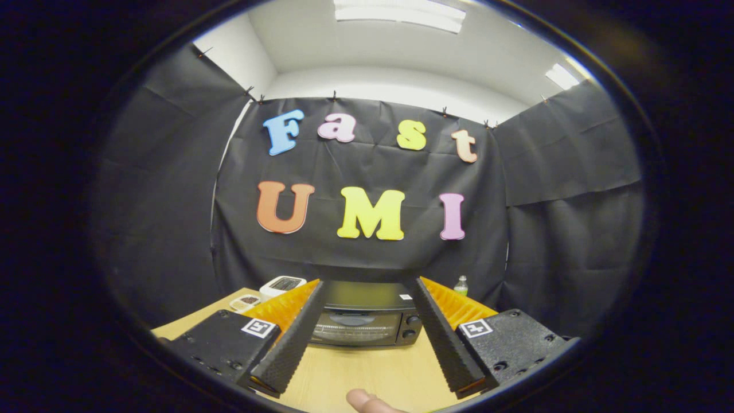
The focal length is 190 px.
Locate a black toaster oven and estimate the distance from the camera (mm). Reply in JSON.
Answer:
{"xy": [362, 320], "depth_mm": 363}

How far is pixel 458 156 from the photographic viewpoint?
1.061 metres

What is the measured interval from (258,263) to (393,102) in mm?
1413

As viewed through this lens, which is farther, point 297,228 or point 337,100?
point 337,100

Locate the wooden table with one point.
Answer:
(367, 373)

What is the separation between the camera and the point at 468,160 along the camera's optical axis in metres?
1.061

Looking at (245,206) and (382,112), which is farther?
(382,112)

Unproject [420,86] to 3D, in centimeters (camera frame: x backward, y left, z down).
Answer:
(-121.0, -41.6, -125.5)

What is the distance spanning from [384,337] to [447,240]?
0.701 metres

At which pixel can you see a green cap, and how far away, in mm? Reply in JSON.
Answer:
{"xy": [460, 284], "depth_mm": 632}

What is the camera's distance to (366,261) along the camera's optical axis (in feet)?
2.897

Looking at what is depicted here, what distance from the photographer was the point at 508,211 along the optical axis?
995 millimetres

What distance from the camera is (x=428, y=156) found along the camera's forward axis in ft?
3.439

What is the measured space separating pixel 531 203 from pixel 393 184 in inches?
33.80

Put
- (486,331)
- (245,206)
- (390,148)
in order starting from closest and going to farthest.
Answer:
1. (486,331)
2. (245,206)
3. (390,148)

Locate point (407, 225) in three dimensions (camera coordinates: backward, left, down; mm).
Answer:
(-949, -184, 63)

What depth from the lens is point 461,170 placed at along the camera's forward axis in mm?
1043

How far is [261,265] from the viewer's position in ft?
2.595

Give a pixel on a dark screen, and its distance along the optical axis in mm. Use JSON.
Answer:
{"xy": [282, 284], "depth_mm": 552}

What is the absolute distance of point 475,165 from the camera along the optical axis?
105.3 centimetres

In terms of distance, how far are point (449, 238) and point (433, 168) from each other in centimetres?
46.9
